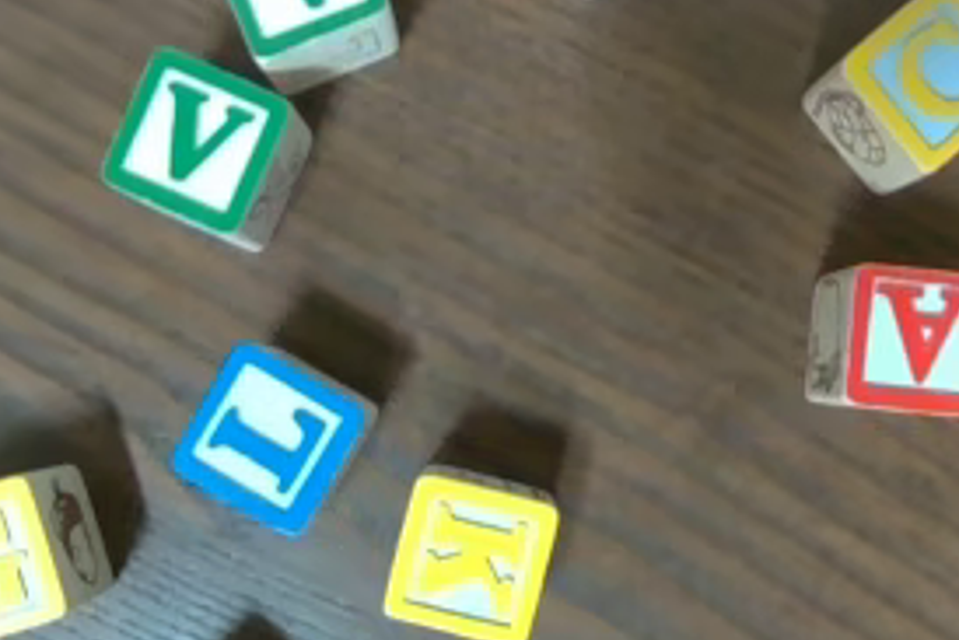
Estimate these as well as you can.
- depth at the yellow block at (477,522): 23.0 centimeters
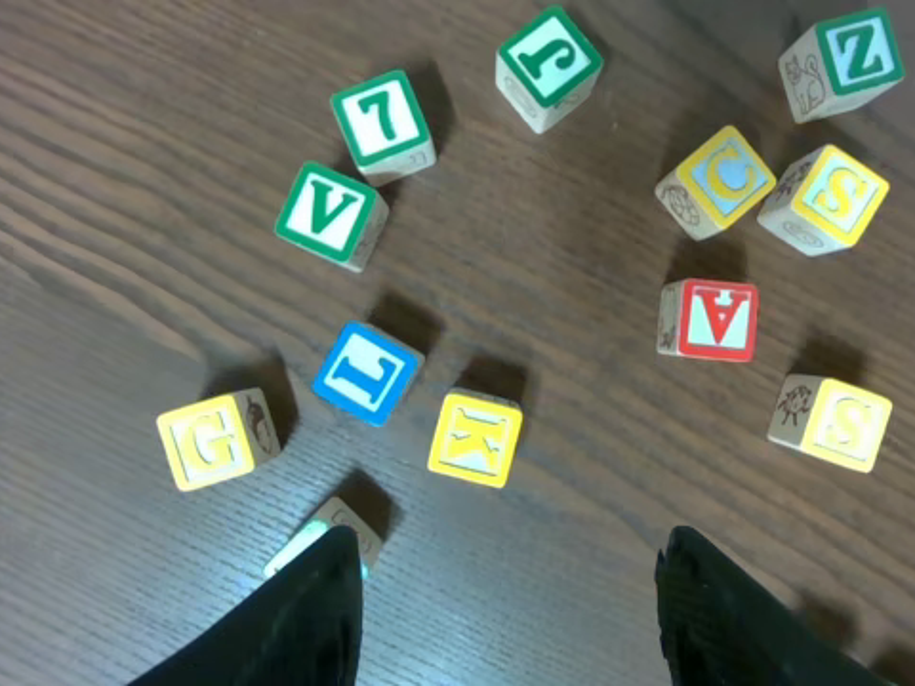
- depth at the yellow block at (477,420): 23.1 centimeters
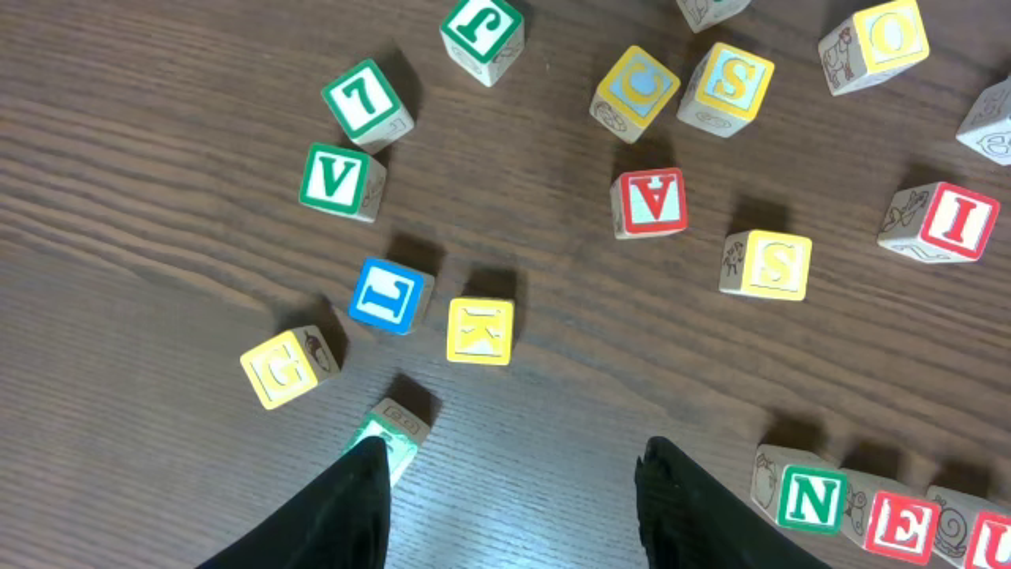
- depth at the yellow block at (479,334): 24.3 centimeters
